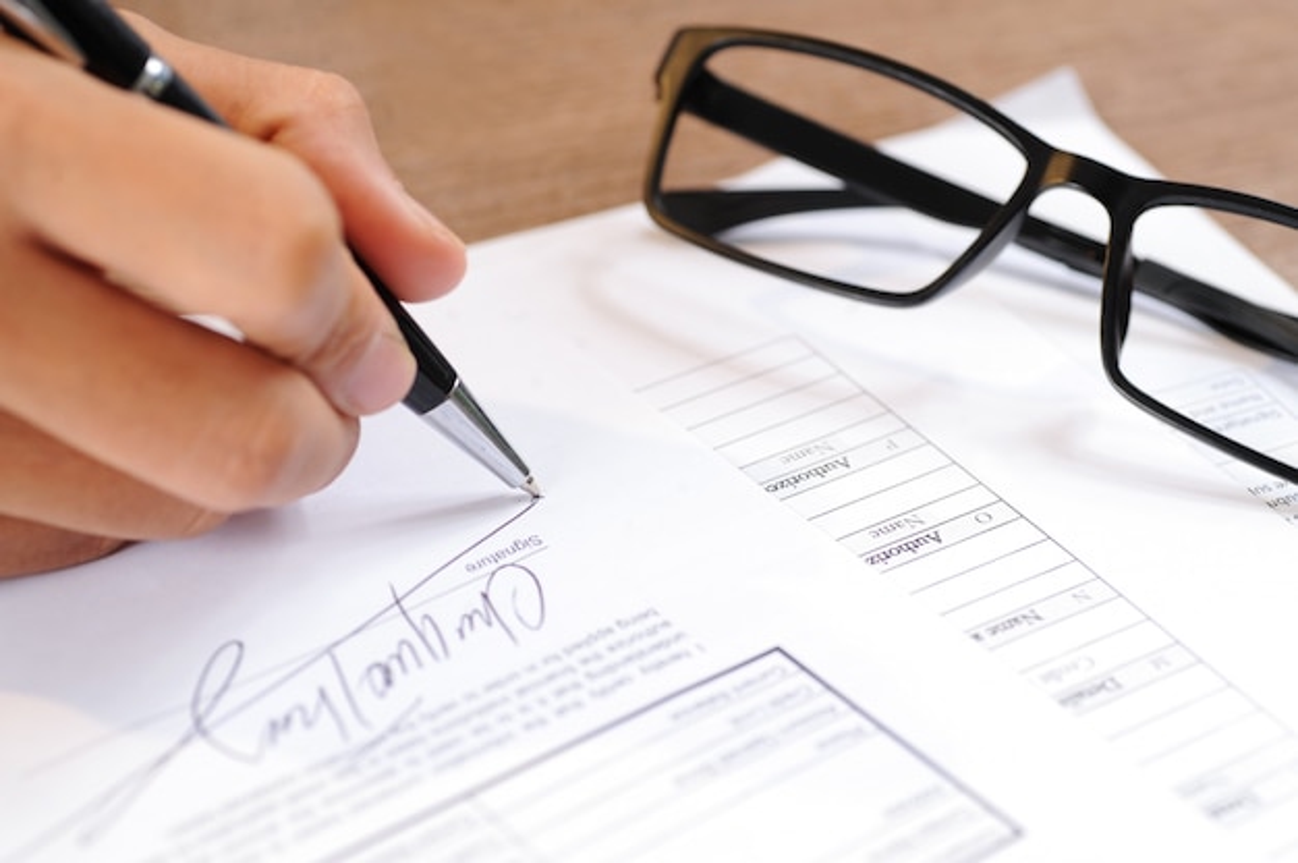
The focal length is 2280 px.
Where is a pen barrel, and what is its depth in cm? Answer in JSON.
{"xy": [424, 351], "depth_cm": 29.3}
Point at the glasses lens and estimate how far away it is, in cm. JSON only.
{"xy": [830, 171], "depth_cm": 37.4}
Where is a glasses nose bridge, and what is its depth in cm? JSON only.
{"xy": [1081, 177], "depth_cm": 34.2}
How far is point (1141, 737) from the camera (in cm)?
27.8
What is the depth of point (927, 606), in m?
0.294
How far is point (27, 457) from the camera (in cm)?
28.3
